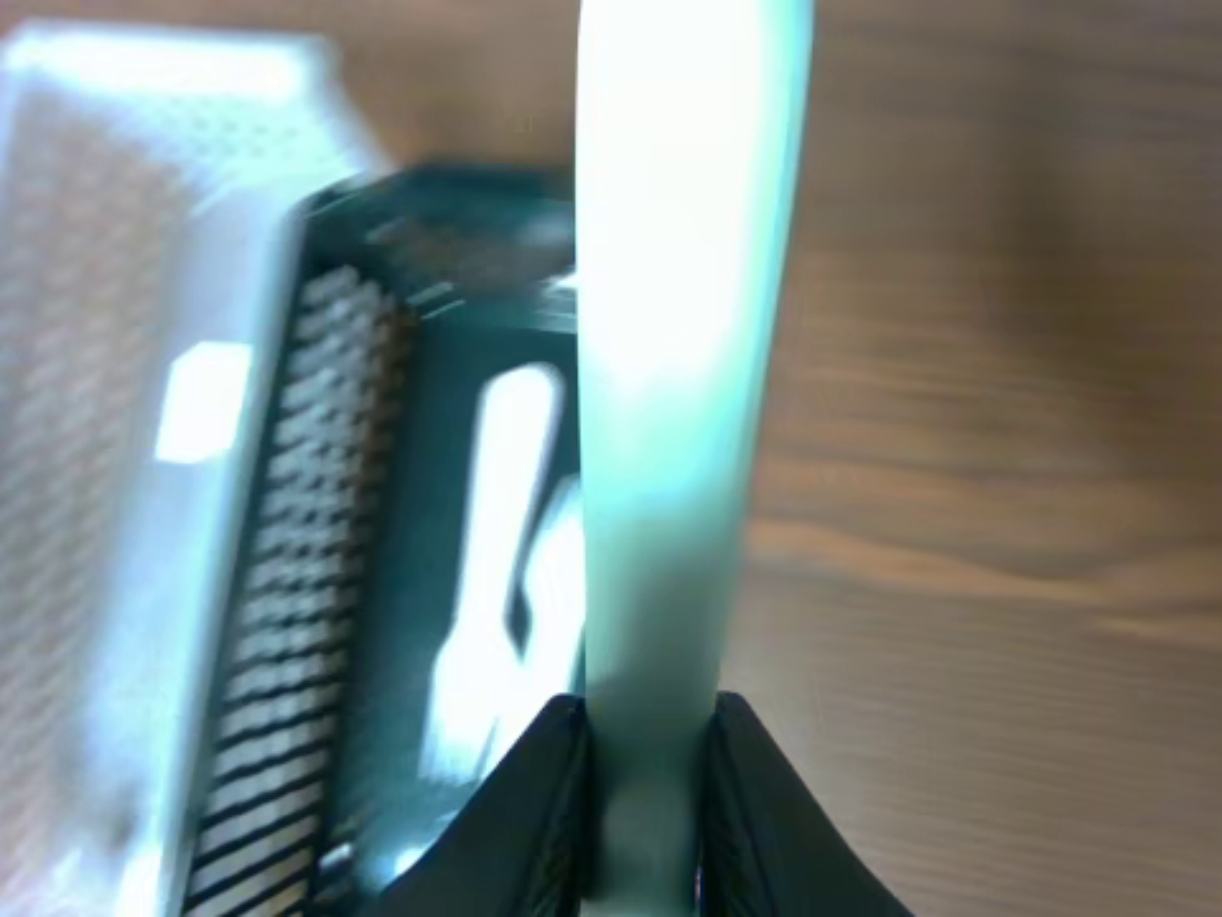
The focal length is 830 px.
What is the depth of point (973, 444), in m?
0.31
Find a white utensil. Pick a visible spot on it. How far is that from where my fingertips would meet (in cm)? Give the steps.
Where the fingertips would meet: at (639, 758), depth ≈ 9.5 cm
White utensil: at (477, 663), depth ≈ 32.0 cm
Forward = object depth − fingertip depth = 32.0 − 9.5 = 22.5 cm
Right of the fingertips ≈ -6.3 cm
Down from the fingertips ≈ 4.6 cm
Straight-line distance = √(forward² + right² + down²) = √(22.5² + (-6.3)² + 4.6²) = 23.8 cm
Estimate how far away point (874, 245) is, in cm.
32.7
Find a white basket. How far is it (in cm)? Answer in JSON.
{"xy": [159, 131], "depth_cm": 32.4}
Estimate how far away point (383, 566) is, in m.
0.33
